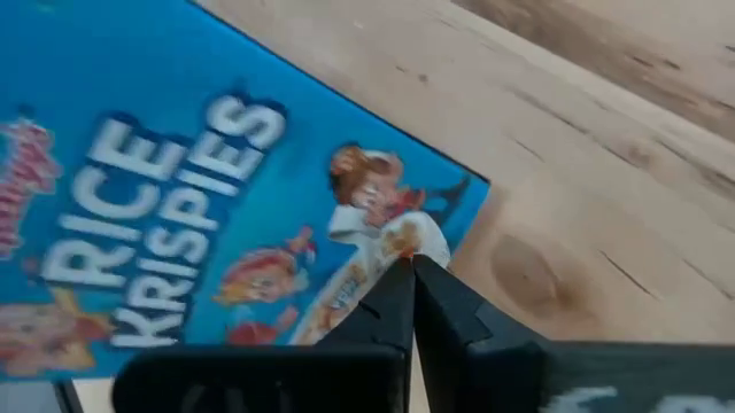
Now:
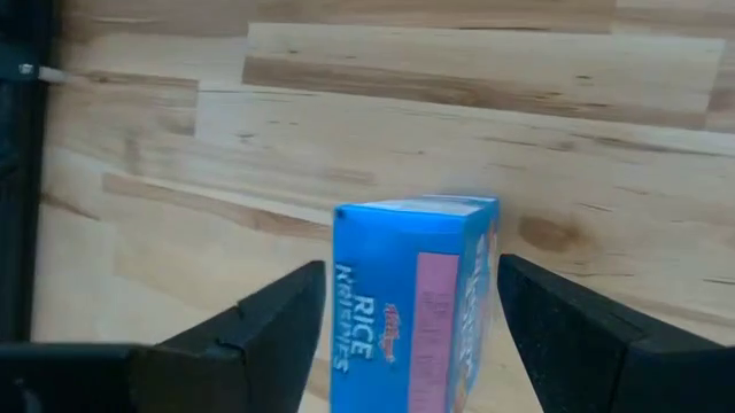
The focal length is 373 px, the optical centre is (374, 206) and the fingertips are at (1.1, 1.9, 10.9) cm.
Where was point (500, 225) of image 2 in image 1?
[468, 226]
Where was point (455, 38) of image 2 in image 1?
out of view
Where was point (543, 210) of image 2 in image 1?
[544, 239]
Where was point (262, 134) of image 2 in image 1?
out of view
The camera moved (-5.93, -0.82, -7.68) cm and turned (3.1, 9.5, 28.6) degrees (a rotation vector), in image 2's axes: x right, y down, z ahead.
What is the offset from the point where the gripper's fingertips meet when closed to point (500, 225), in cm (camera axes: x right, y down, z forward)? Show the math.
In image 1: (468, 226)
Lens distortion: small
With the camera's turn undone = (468, 226) rotated by (-3.1, -9.5, -28.6) degrees = (410, 213)
Disparity in x = 410 - 500 = -90 px
Pixels from centre = 410 - 374 = 36 px
Depth = (focal length * move right - pixels from centre * move ahead) / disparity = (373 * (-5.93) - 36 * (-7.68)) / (-90) = (-2211.89 - (-276.48)) / (-90) = -1935.41 / (-90) = 21.5 cm
Right of the camera = (x - centre x) * depth / focal length = (500 - 374) * 21.5 / 373 = 7.3 cm
Down from the camera = (y - centre y) * depth / focal length = (225 - 206) * 21.5 / 373 = 1.1 cm
Offset = (right, down, depth) - fingertips = (7.3, 1.1, 21.5) - (1.1, 1.9, 10.9) = (6.2, -0.8, 10.6) cm
If I closed now, would that point be between the fingertips? no
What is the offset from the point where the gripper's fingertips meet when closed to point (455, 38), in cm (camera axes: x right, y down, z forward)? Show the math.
In image 1: out of view, so can't triangulate
Depth by eye ~ 22.1 cm
Right of the camera = (x - centre x) * depth / focal length = (455 - 374) * 22.1 / 373 = 4.8 cm
Down from the camera = (y - centre y) * depth / focal length = (38 - 206) * 22.1 / 373 = -10.0 cm
Offset = (right, down, depth) - fingertips = (4.8, -10.0, 22.1) - (1.1, 1.9, 10.9) = (3.7, -11.9, 11.2) cm
If I closed now, would that point be between the fingertips? no
